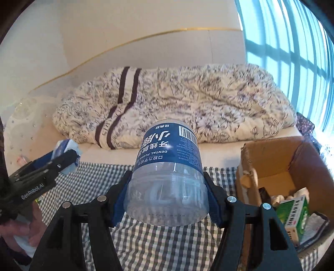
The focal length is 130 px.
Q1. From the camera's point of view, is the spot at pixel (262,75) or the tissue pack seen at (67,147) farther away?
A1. The spot at pixel (262,75)

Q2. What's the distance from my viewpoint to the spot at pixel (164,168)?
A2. 8.8 cm

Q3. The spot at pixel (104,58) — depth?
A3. 103.0 cm

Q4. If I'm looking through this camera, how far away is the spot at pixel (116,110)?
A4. 71.8 cm

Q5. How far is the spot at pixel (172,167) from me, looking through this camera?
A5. 8.9 cm

